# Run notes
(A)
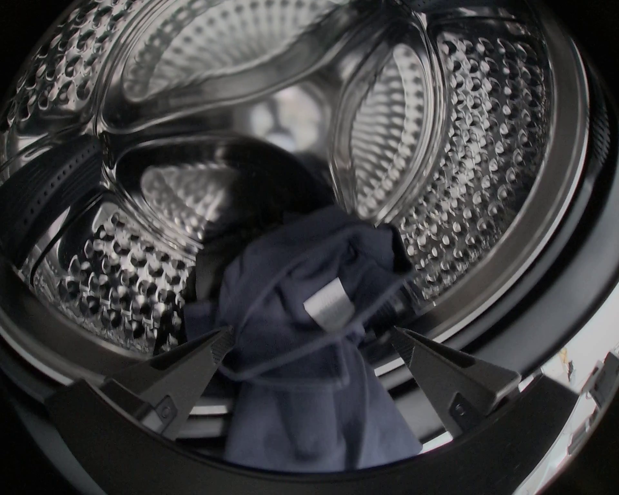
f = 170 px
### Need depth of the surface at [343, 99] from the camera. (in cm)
13.7

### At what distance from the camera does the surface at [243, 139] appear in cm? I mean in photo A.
14.4

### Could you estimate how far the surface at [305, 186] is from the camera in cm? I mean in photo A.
19.4

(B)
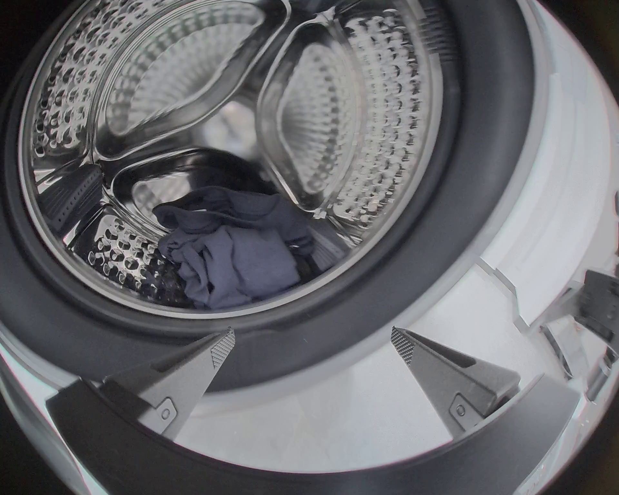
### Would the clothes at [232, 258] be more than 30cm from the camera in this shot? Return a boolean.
False

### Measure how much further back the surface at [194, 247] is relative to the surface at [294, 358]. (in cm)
4.3

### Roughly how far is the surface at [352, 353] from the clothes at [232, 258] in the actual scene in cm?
15.1

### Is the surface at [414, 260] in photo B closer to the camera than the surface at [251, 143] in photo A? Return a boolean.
True

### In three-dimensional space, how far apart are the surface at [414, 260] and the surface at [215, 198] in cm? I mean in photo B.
24.1

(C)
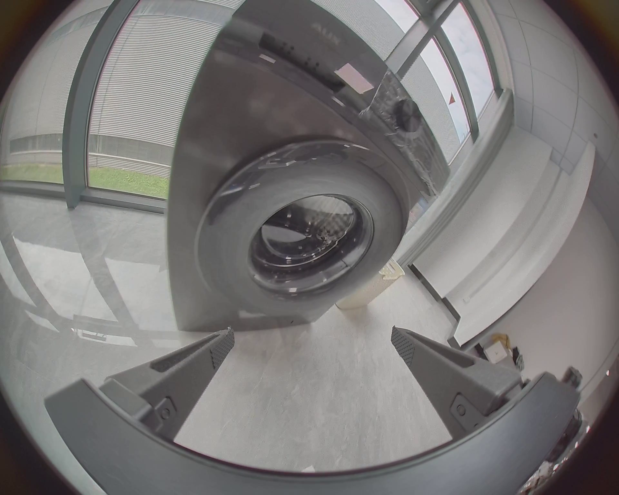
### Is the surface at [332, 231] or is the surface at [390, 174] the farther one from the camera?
surface at [332, 231]

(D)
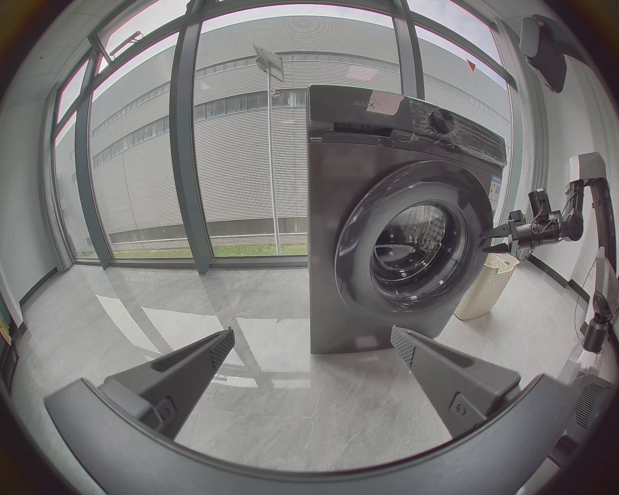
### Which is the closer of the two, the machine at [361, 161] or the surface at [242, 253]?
machine at [361, 161]

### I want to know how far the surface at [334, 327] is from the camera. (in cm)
51.7

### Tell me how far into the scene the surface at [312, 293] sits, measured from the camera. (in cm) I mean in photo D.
45.2

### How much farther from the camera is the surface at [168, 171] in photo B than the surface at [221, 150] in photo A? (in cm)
5.0

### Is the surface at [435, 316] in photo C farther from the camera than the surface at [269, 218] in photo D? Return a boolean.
True

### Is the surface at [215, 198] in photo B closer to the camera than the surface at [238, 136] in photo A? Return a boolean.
False

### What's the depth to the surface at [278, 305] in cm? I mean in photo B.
16.6

